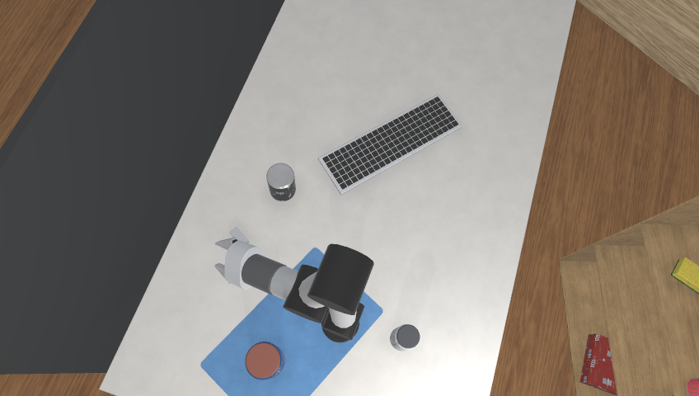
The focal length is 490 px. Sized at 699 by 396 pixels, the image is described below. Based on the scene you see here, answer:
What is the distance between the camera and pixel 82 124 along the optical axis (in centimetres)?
103.5

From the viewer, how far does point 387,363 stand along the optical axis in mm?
1270

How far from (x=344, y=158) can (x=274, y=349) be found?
579 millimetres

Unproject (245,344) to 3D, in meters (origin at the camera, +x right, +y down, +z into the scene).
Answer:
(-0.267, 0.375, 1.260)

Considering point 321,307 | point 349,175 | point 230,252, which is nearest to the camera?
point 321,307

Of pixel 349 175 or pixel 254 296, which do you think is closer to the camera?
pixel 254 296

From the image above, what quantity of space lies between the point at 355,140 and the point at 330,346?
0.587m

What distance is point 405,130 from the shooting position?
1.475 m

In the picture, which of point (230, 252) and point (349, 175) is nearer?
point (230, 252)

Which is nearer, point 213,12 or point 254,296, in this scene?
point 254,296

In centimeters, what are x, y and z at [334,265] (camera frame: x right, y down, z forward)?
(-2.2, 9.5, 69.6)

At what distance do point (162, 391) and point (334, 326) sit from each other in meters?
0.484

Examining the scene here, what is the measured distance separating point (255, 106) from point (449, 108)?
23.55 inches

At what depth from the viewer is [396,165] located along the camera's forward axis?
1455mm

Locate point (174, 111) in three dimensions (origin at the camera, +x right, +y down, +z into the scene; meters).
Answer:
(-0.511, -0.251, 1.435)

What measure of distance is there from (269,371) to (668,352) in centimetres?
121.1

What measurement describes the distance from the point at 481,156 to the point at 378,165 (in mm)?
319

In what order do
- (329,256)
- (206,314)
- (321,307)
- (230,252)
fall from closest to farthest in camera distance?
(329,256)
(321,307)
(230,252)
(206,314)

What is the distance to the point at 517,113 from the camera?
1540mm

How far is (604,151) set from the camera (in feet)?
7.797

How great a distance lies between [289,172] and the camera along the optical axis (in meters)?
1.308

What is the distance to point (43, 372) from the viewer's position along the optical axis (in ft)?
3.967

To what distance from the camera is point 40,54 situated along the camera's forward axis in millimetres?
2346
